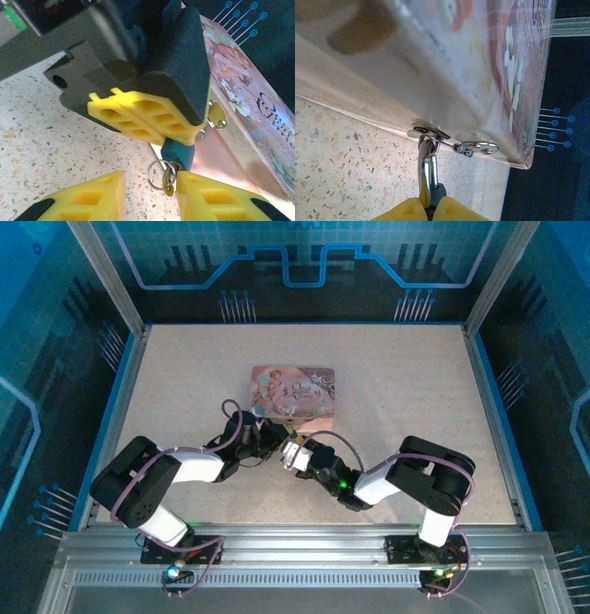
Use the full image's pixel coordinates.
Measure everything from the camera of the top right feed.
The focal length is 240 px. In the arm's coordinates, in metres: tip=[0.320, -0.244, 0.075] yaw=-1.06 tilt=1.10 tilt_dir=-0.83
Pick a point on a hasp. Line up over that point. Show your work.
Hasp: at (427, 131)
Where the gripper would land: (323, 177)
Error right in the picture ≈ 0.004 m
Error up in the picture ≈ 0.032 m
Picture right, in the arm's axes = (cos(yaw), sin(yaw)) = (cos(-1.06), sin(-1.06)) = (0.489, -0.872)
Picture up, in the arm's axes = (-sin(yaw), cos(yaw)) = (0.872, 0.489)
Move = error right × picture right + error up × picture up = 0.004 × (0.489, -0.872) + 0.032 × (0.872, 0.489) = (0.030, 0.012) m
Target = tip + move = (0.320, -0.244) + (0.030, 0.012) = (0.350, -0.232) m
Distance to move = √(0.030² + 0.012²) = 0.032 m
Lined up before moving (within 0.02 m)? 0.032 ≥ 0.02, so no
